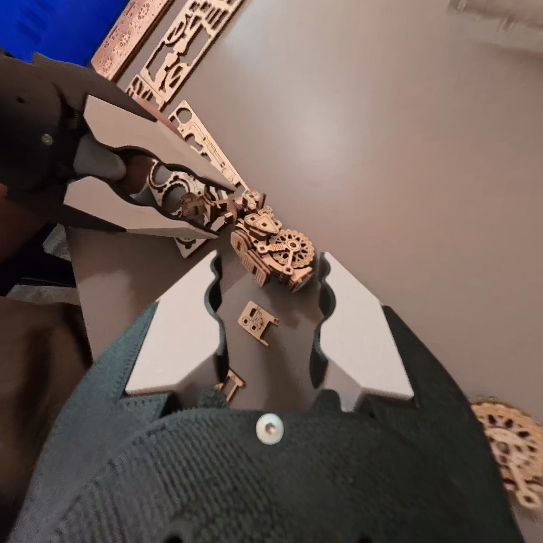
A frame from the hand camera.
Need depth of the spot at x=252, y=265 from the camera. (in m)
Approx. 0.146 metres.
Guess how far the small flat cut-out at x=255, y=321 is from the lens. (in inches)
Approx. 7.1 inches.
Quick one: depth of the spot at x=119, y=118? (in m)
Approx. 0.145 metres.
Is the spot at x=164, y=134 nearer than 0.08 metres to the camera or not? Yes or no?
No.
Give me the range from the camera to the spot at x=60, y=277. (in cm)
Approx. 43.1 centimetres.
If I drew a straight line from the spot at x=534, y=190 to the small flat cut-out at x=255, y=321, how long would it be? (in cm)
Approx. 18.7 centimetres.
